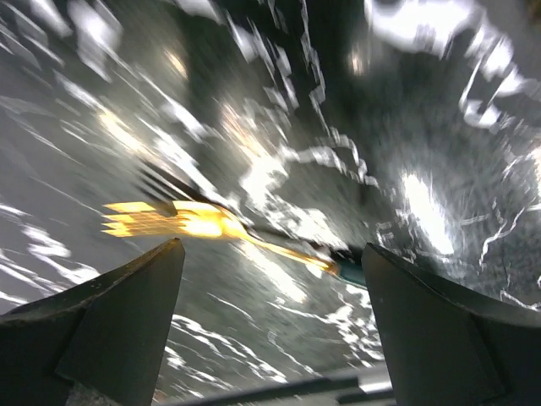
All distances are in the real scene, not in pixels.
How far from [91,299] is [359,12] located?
0.109m

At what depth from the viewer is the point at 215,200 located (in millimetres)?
154

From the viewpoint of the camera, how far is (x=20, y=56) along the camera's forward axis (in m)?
0.112

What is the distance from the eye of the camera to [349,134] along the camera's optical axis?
0.414 ft

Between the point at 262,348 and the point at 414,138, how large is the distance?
203mm

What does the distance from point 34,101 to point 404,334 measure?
0.155 meters

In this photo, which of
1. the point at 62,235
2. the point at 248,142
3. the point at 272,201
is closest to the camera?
the point at 248,142

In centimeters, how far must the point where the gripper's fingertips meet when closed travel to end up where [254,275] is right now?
5.0

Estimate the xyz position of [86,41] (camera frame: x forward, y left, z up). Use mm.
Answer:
(108, 62, 54)

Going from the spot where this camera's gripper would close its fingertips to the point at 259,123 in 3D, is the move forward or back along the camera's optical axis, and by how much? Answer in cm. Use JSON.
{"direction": "back", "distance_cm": 2.4}

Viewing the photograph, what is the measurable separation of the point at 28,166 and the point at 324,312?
7.19 inches

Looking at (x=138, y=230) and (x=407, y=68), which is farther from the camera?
(x=138, y=230)

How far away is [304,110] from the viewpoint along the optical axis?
120 millimetres

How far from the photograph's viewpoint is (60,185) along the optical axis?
153 millimetres

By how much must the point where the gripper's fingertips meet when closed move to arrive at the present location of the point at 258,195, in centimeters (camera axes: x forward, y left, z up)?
(0.1, 0.5, 2.4)

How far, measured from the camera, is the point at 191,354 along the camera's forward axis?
0.278 m

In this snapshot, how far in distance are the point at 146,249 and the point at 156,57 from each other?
10.8 cm

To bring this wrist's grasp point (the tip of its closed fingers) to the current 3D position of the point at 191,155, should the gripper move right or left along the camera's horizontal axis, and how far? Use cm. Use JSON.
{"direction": "left", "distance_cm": 3.2}

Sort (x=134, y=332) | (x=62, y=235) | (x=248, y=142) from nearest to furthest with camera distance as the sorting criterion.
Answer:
(x=134, y=332), (x=248, y=142), (x=62, y=235)

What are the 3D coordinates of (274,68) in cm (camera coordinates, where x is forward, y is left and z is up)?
(11.1, 0.0, 4.6)

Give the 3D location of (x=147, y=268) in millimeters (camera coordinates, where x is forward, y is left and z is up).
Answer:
(111, 42, -21)

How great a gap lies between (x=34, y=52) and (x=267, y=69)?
80mm

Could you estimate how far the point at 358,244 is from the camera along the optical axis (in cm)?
17.0

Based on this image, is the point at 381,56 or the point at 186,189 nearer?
the point at 381,56

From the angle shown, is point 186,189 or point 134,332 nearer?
point 134,332

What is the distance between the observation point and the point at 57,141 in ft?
0.445

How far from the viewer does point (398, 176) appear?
0.139 meters
